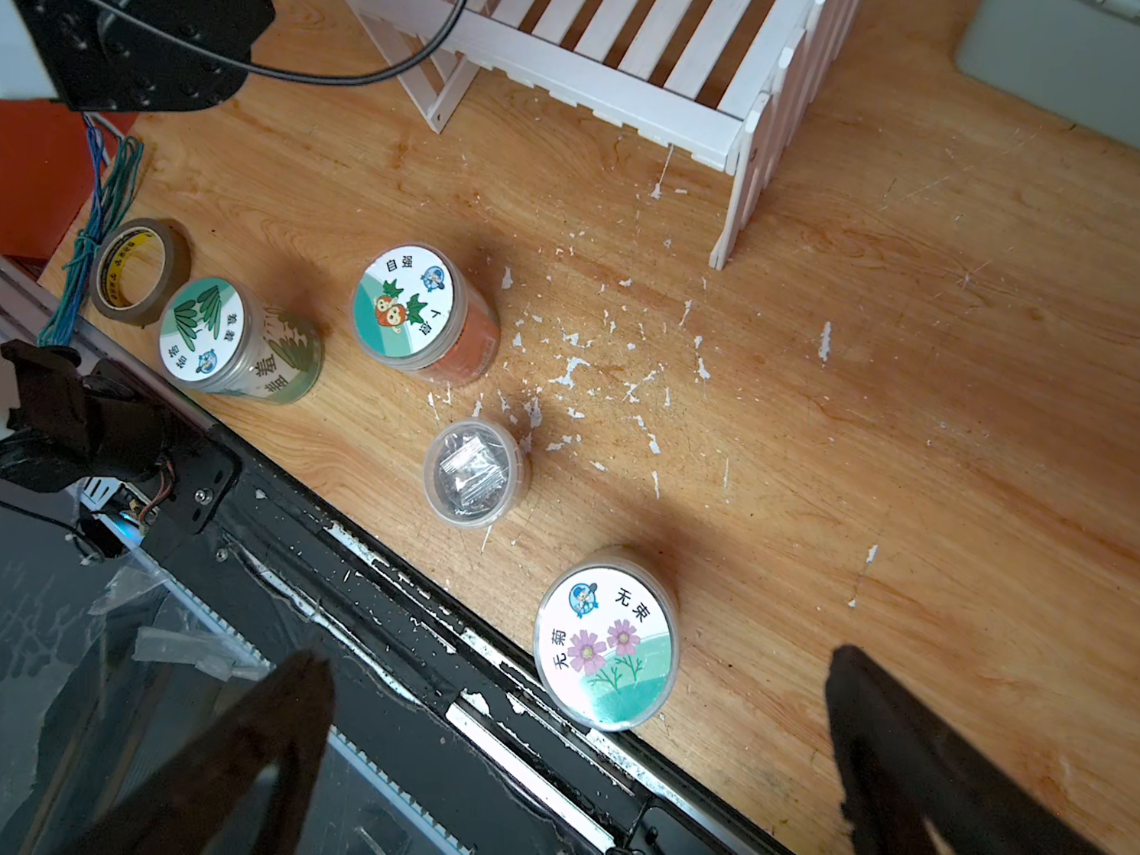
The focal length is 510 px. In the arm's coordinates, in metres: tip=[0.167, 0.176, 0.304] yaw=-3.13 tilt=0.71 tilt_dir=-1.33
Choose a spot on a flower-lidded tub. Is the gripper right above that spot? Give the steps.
Flower-lidded tub: at (607, 636)
Spot straight below the gripper: (653, 554)
Error right in the picture ≈ -0.022 m
Error up in the picture ≈ -0.036 m
Picture right, in the arm's axes = (cos(yaw), sin(yaw)) = (cos(-3.13), sin(-3.13)) = (-1.000, -0.012)
Picture up, in the arm's axes = (-sin(yaw), cos(yaw)) = (0.012, -1.000)
Move = error right * picture right + error up * picture up = -0.022 * (-1.000, -0.012) + (-0.036) * (0.012, -1.000) = (0.022, 0.036) m
Target = tip + move = (0.167, 0.176) + (0.022, 0.036) = (0.189, 0.212) m
Length of the move = sqrt(0.022^2 + 0.036^2) = 0.042 m
Lined up (within 0.02 m)? 0.042 >= 0.02, so no
